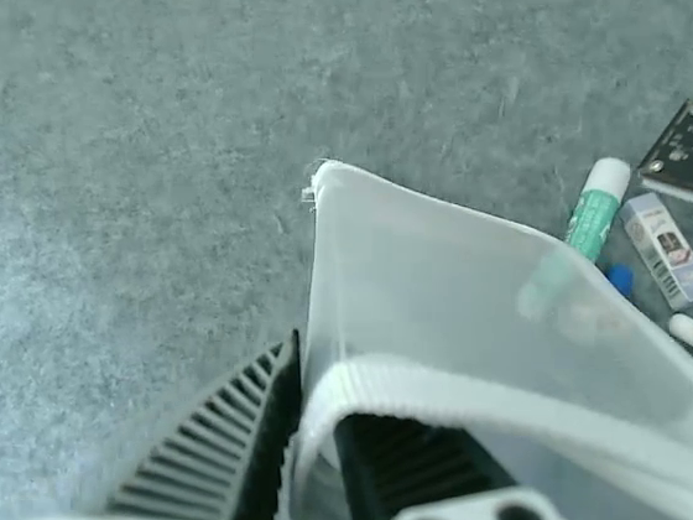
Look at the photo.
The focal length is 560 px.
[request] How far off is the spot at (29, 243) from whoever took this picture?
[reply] ~35.1 centimetres
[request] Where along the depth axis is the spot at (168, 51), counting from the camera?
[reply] ~40.2 centimetres
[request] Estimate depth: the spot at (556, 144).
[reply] ~33.3 centimetres
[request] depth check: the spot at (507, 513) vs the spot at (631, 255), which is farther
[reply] the spot at (631, 255)
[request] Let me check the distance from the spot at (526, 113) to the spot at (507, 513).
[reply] ~31.4 centimetres
